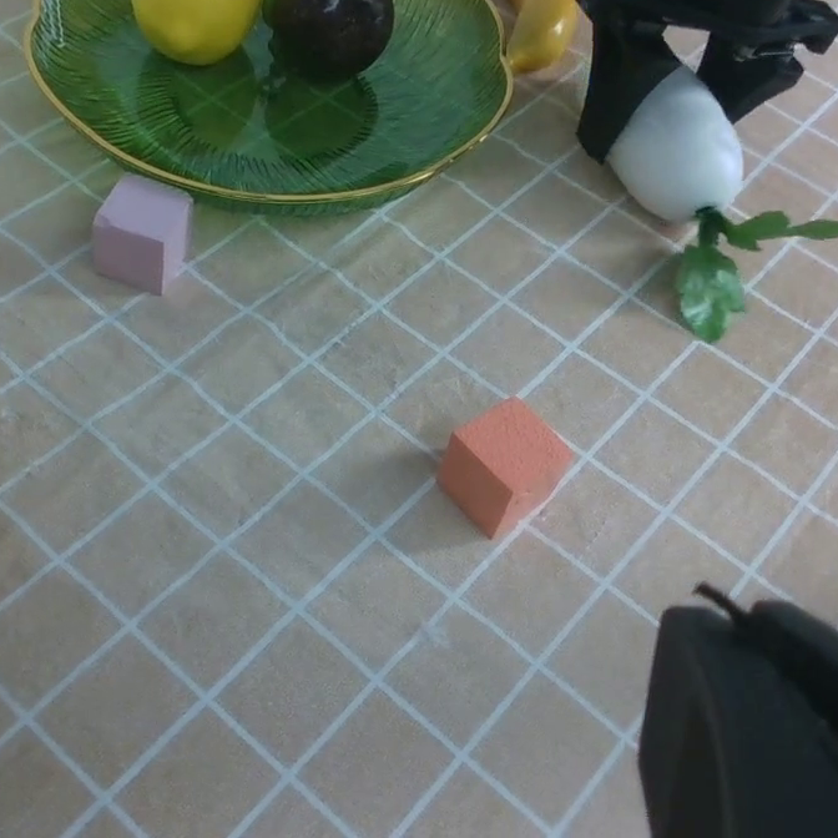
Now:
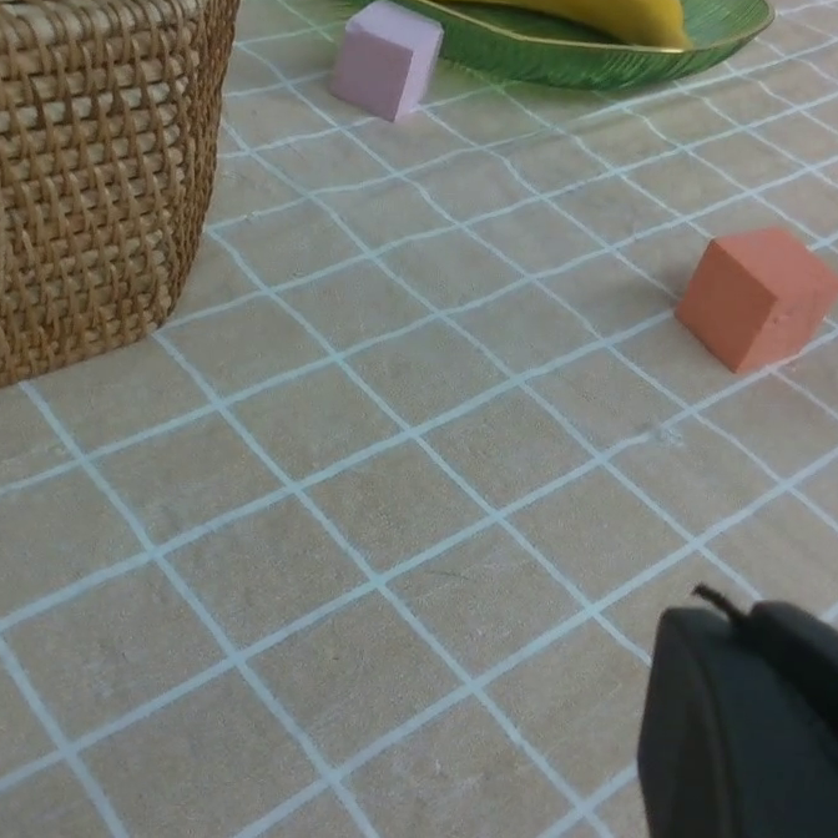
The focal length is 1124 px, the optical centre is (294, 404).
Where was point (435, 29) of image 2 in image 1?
[184, 201]
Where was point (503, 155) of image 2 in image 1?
[270, 314]
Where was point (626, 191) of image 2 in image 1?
[388, 330]
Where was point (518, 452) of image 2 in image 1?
[303, 692]
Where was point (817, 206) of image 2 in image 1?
[565, 301]
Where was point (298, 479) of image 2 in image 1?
[108, 786]
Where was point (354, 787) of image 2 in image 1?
out of view
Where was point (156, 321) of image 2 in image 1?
out of view
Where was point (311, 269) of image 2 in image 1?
[98, 517]
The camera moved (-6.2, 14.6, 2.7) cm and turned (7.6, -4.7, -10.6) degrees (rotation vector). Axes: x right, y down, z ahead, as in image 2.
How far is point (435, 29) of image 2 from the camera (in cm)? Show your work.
In image 1: (184, 201)
Lens distortion: small
Without the rotation = (184, 201) rotated by (-7.6, 4.7, 10.6) degrees = (302, 344)
Parallax in y = 344 - 29 = 315 px
Pixels from centre = 344 - 404 = -60 px
Depth = (focal length * move down - pixels from centre * move ahead) / parallax = (1124 * 14.6 - (-60) * 2.7) / 315 = (16410.4 - (-162)) / 315 = 16572.4 / 315 = 52.6 cm
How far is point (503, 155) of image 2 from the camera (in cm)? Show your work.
In image 1: (270, 314)
Lens distortion: small
Without the rotation = (270, 314) rotated by (-7.6, 4.7, 10.6) degrees = (365, 468)
Parallax in y = 468 - 155 = 313 px
Pixels from centre = 468 - 404 = 64 px
Depth = (focal length * move down - pixels from centre * move ahead) / parallax = (1124 * 14.6 - 64 * 2.7) / 313 = (16410.4 - 172.8) / 313 = 16237.6 / 313 = 51.9 cm
